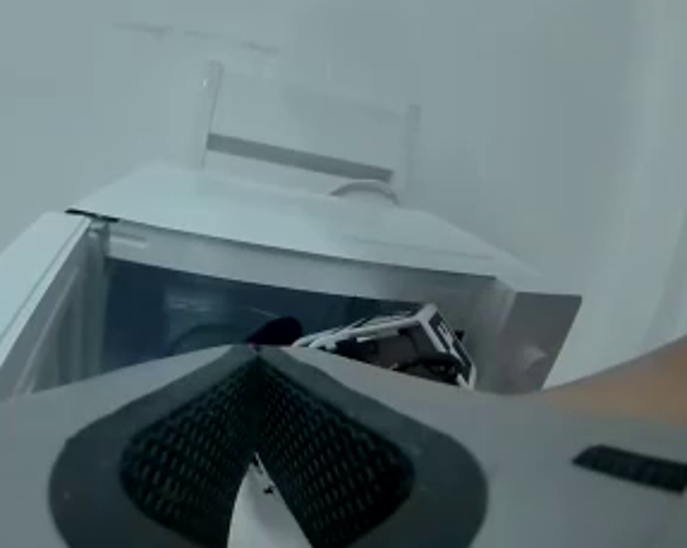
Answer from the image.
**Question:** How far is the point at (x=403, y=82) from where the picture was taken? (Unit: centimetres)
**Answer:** The depth is 57.2 cm.

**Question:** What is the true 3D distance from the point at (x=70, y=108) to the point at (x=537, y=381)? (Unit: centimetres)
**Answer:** The distance is about 71.3 cm.

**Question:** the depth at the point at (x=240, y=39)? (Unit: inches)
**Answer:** I'd say 18.3 in.

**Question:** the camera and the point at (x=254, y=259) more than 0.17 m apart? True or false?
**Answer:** true

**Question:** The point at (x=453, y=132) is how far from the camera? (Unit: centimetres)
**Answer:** Estimated at 63.6 cm.

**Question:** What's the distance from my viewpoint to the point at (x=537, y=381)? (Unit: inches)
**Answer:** Close to 14.2 in.

